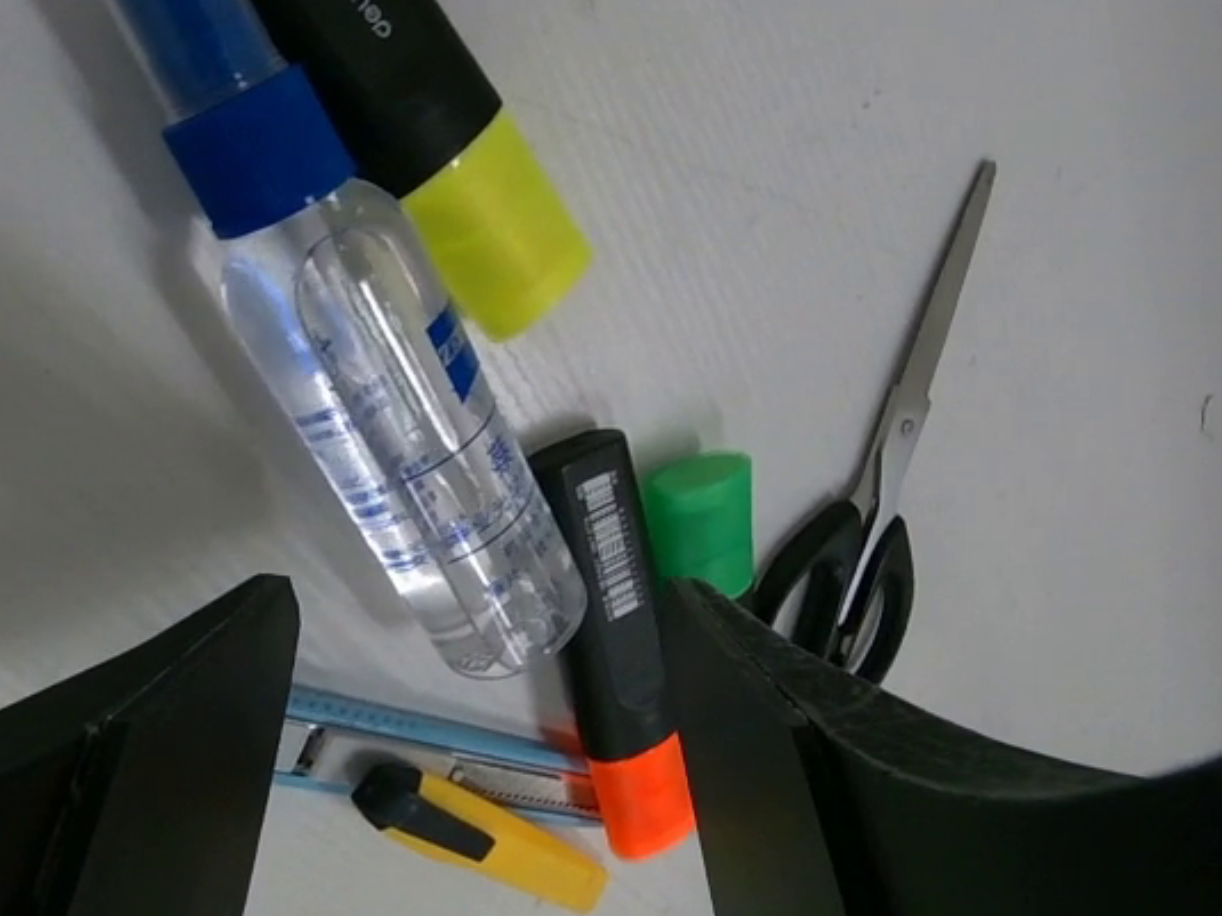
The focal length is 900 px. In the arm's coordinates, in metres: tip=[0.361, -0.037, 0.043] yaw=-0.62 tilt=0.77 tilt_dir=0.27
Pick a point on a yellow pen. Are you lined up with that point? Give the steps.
Yellow pen: pixel (421, 809)
Where the gripper would land if it went straight down: (460, 582)
Offset right in the picture ≈ -0.006 m
Offset up in the picture ≈ -0.051 m
Picture right, in the arm's axes = (cos(yaw), sin(yaw)) = (cos(-0.62), sin(-0.62)) = (0.814, -0.581)
Picture up, in the arm's axes = (-sin(yaw), cos(yaw)) = (0.581, 0.814)
Move = offset right × picture right + offset up × picture up = -0.006 × (0.814, -0.581) + (-0.051) × (0.581, 0.814) = (-0.035, -0.038) m
Goal = tip + move = (0.361, -0.037) + (-0.035, -0.038) = (0.326, -0.075) m
Length of the move = √((-0.035)² + (-0.038)²) = 0.052 m
Lined up (within 0.02 m)? 0.052 ≥ 0.02, so no
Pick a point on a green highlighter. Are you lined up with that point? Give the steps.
Green highlighter: pixel (695, 496)
Where the gripper would land if it went straight down: (460, 582)
Offset right in the picture ≈ 0.063 m
Offset up in the picture ≈ 0.001 m
Picture right, in the arm's axes = (cos(yaw), sin(yaw)) = (cos(-0.62), sin(-0.62)) = (0.814, -0.581)
Picture up, in the arm's axes = (-sin(yaw), cos(yaw)) = (0.581, 0.814)
Move = offset right × picture right + offset up × picture up = 0.063 × (0.814, -0.581) + 0.001 × (0.581, 0.814) = (0.052, -0.036) m
Goal = tip + move = (0.361, -0.037) + (0.052, -0.036) = (0.413, -0.073) m
Length of the move = √(0.052² + (-0.036)²) = 0.063 m
Lined up (within 0.02 m)? 0.063 ≥ 0.02, so no
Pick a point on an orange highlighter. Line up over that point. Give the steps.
Orange highlighter: pixel (588, 483)
Where the gripper would land if it went straight down: (460, 582)
Offset right in the picture ≈ 0.036 m
Offset up in the picture ≈ 0.008 m
Picture right, in the arm's axes = (cos(yaw), sin(yaw)) = (cos(-0.62), sin(-0.62)) = (0.814, -0.581)
Picture up, in the arm's axes = (-sin(yaw), cos(yaw)) = (0.581, 0.814)
Move = offset right × picture right + offset up × picture up = 0.036 × (0.814, -0.581) + 0.008 × (0.581, 0.814) = (0.034, -0.014) m
Goal = tip + move = (0.361, -0.037) + (0.034, -0.014) = (0.395, -0.051) m
Length of the move = √(0.034² + (-0.014)²) = 0.037 m
Lined up to begin with (within 0.02 m)? 0.037 ≥ 0.02, so no
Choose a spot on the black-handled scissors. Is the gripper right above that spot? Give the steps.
Black-handled scissors: pixel (848, 553)
Where the gripper would land if it went straight down: (460, 582)
Offset right in the picture ≈ 0.126 m
Offset up in the picture ≈ -0.028 m (as if seen from straight overhead; perspective puts the point's pixel above the landing spot)
Picture right, in the arm's axes = (cos(yaw), sin(yaw)) = (cos(-0.62), sin(-0.62)) = (0.814, -0.581)
Picture up, in the arm's axes = (-sin(yaw), cos(yaw)) = (0.581, 0.814)
Move = offset right × picture right + offset up × picture up = 0.126 × (0.814, -0.581) + (-0.028) × (0.581, 0.814) = (0.086, -0.096) m
Goal = tip + move = (0.361, -0.037) + (0.086, -0.096) = (0.447, -0.133) m
Length of the move = √(0.086² + (-0.096)²) = 0.129 m
Lined up (within 0.02 m)? 0.129 ≥ 0.02, so no
